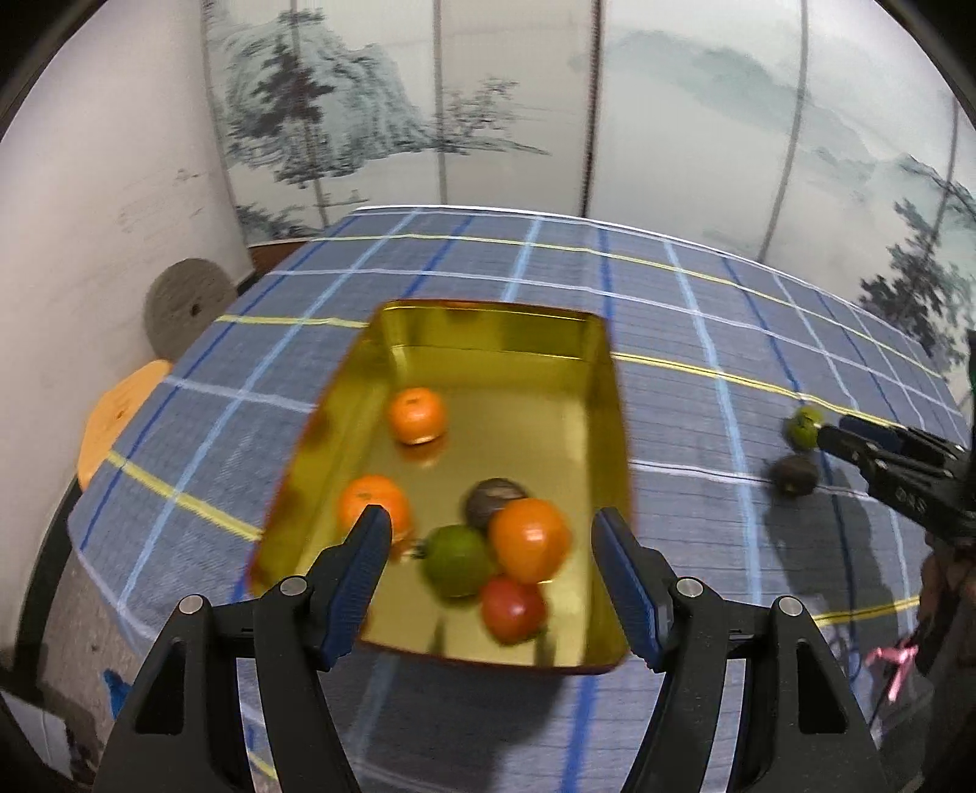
[request] For the dark brown round fruit @ column 489, row 494 to have a larger x coordinate than the shrivelled dark-brown fruit @ column 794, row 474, which way must the x-axis increase across the image: right or left? Return JSON.
[reply] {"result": "left"}
[request] If x runs from the photo's left edge rightward, is the dark brown round fruit @ column 489, row 494's x minus the shrivelled dark-brown fruit @ column 794, row 474's x negative? Return JSON.
[reply] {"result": "yes"}
